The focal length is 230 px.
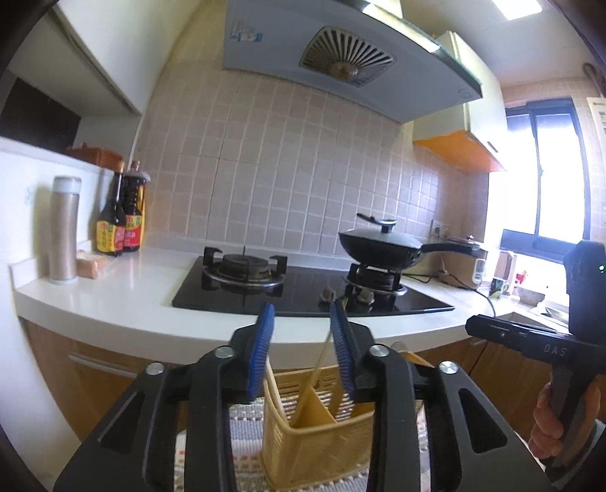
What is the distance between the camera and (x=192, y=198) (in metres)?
0.778

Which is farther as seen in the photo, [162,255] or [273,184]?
[273,184]

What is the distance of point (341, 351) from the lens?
3.53 inches

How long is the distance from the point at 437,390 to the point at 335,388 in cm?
19.3

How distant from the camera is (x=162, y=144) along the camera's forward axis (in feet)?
2.287

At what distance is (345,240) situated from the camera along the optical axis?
711 millimetres

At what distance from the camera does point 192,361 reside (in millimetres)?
274

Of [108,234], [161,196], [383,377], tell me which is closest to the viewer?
[383,377]

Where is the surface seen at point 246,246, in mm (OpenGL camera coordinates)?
(-213, 17, -873)

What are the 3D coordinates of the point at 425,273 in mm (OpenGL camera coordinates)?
(682, -125, -1161)

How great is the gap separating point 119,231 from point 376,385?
702 mm

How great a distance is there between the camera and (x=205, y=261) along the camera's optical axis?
1.890 ft

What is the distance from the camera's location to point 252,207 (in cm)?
85.5

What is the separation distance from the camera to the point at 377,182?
100.1 cm

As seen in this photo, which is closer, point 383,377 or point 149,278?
point 383,377

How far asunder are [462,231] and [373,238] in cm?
102.6

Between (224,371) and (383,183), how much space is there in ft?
3.564
